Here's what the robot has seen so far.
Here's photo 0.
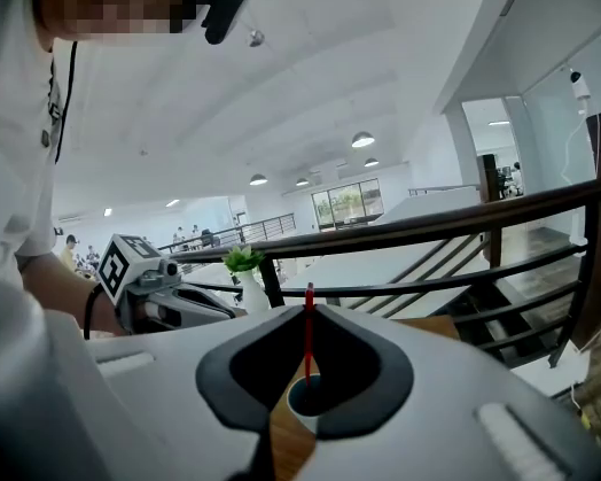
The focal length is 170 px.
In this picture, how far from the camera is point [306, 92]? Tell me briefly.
9.7 feet, roughly.

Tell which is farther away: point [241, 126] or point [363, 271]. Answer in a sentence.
I think point [241, 126].

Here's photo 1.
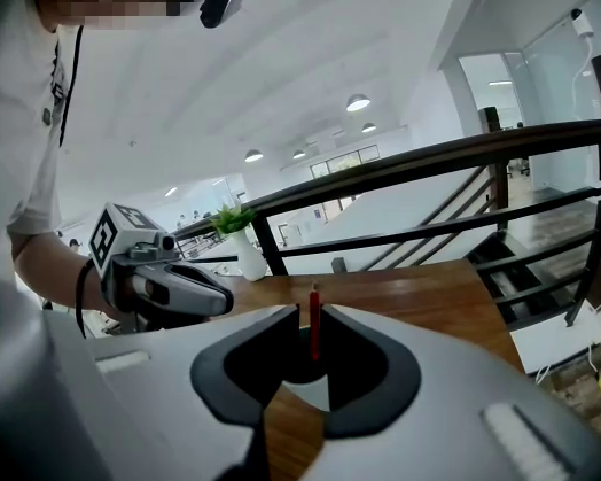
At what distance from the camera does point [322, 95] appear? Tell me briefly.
About 12.9 feet from the camera.

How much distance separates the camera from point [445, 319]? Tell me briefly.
0.8 feet or so.

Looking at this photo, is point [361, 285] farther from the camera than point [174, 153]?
no

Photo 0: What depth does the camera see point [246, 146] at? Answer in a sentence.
I'd estimate 16.1 feet.

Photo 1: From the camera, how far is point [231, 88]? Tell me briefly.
Looks like 9.5 feet.

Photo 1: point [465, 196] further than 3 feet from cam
yes

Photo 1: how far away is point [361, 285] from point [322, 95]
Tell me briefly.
About 18.1 feet.

